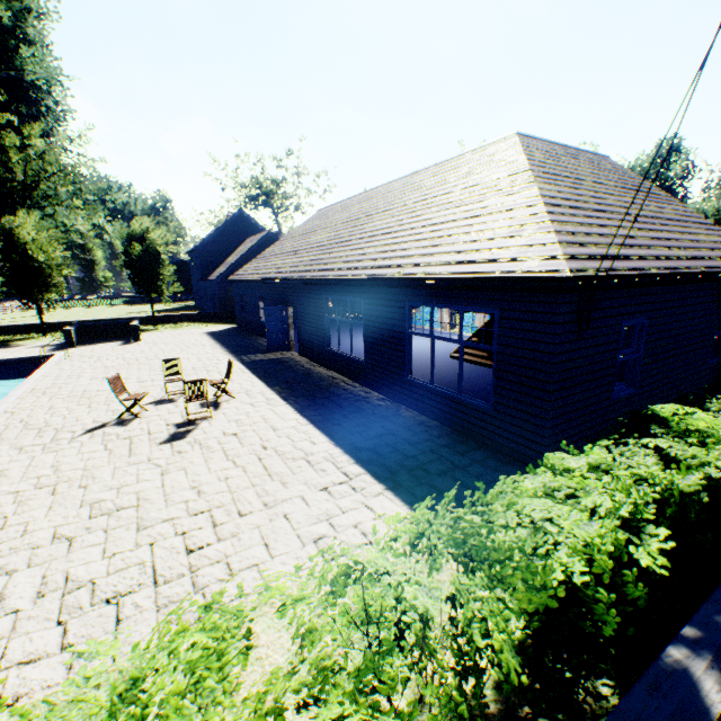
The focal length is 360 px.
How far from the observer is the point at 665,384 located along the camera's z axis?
336 inches

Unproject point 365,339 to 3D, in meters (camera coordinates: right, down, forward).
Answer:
(0.16, -0.65, 11.27)

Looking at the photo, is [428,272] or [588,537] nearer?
[588,537]

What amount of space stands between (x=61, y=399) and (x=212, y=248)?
3378cm

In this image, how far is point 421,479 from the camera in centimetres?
639

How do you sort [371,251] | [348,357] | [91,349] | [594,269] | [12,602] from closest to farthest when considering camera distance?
[12,602] < [594,269] < [371,251] < [348,357] < [91,349]

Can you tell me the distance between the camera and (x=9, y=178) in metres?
33.5

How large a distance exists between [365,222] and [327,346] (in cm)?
534

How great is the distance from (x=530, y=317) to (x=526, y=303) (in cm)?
25

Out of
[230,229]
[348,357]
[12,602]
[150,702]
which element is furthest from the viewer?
[230,229]

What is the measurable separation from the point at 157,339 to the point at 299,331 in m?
11.2

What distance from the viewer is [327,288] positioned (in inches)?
517

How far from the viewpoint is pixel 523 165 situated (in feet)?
30.4

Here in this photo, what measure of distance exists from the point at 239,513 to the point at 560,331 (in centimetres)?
592

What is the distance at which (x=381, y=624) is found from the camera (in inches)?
106

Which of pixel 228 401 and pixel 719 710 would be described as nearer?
pixel 719 710

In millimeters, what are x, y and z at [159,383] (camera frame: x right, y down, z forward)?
(-7047, 809, 12633)

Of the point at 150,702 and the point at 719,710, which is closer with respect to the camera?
the point at 150,702

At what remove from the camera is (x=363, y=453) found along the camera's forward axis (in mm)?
7367

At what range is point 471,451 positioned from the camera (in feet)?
24.1

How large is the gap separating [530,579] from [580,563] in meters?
0.38

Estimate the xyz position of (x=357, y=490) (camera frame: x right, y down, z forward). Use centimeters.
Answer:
(-5, 220, 610)

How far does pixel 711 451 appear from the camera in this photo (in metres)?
3.57
